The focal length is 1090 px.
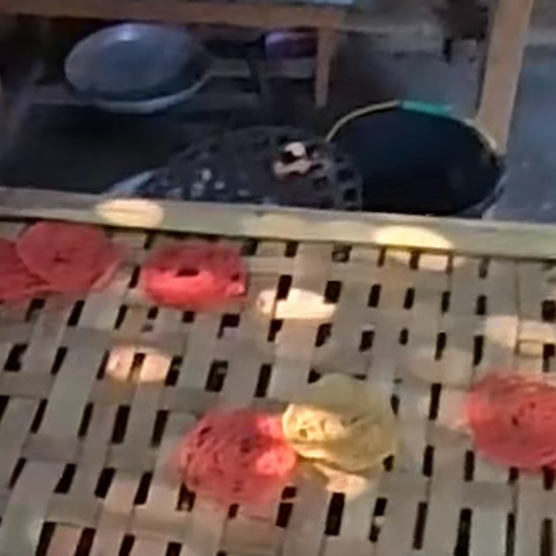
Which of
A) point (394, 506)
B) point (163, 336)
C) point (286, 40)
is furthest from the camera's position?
point (286, 40)

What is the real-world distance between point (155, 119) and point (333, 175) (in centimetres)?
54.1

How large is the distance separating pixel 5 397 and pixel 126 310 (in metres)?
0.096

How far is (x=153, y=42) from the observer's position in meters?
2.403

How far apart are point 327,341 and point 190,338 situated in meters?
0.085

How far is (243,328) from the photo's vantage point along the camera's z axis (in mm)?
685

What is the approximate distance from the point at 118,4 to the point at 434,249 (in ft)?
5.184

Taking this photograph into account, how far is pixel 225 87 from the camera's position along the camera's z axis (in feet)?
7.976

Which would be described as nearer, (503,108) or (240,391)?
(240,391)

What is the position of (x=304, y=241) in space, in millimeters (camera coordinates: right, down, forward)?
(18, -24, 741)

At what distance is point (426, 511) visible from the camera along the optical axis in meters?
0.590

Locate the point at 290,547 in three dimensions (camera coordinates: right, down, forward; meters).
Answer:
(0.007, 0.144, 0.573)

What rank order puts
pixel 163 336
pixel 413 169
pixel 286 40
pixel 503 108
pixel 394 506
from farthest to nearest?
pixel 286 40, pixel 413 169, pixel 503 108, pixel 163 336, pixel 394 506

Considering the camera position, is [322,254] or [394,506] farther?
[322,254]

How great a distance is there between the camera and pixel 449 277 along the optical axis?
71.9 cm

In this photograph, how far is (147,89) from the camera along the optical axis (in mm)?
2336

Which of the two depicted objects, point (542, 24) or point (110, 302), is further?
point (542, 24)

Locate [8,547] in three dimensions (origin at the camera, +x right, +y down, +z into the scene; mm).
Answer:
(-145, 144, 569)

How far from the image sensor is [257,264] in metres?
0.722

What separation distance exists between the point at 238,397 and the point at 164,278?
0.360ft

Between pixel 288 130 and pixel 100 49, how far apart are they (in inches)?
20.61

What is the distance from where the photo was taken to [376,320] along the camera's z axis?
2.260 feet

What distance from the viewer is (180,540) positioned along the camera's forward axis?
0.574 meters
